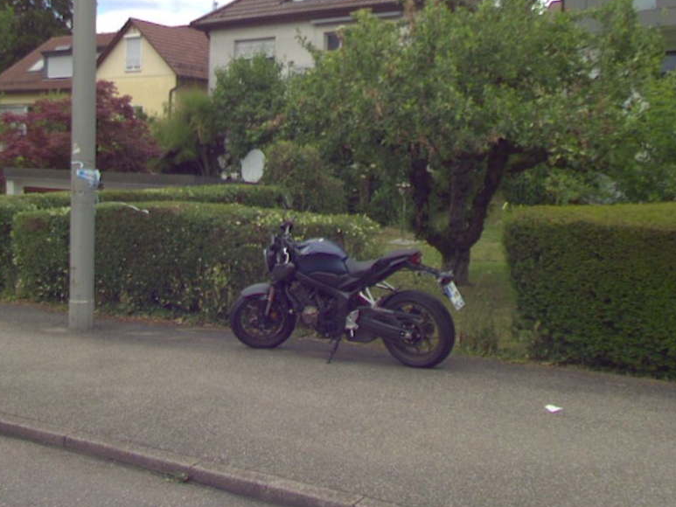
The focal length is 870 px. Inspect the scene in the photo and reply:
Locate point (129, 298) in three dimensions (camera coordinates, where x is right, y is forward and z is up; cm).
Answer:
(-244, 1004, -52)

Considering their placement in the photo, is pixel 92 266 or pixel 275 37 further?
pixel 275 37

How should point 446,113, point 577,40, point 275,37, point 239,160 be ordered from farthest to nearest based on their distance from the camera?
point 275,37 > point 239,160 > point 577,40 > point 446,113

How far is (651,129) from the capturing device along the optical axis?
936 centimetres

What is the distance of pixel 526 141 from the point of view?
32.7 feet

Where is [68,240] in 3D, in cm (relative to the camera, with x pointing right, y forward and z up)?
(-320, 1010, 13)

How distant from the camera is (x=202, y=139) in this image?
22.7 metres

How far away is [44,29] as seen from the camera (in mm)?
69373

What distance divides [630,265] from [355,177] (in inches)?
529

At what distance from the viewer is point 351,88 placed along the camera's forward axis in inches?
400

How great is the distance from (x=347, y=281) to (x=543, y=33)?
4812 millimetres

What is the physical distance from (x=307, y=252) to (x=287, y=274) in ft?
0.83

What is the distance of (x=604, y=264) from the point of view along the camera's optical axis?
22.9 feet

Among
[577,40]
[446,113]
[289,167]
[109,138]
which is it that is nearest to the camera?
[446,113]

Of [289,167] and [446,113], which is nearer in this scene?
[446,113]

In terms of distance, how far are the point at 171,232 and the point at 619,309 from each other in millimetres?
4475

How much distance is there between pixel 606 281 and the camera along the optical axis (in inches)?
277

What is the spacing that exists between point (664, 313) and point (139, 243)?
208 inches

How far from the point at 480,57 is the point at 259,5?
23.5 meters

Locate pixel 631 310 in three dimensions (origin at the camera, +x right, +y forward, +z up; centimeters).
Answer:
(215, 694, -39)

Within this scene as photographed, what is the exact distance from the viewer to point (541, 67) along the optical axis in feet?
33.8

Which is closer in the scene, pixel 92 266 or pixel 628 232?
pixel 628 232

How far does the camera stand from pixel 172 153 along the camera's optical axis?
24.1m
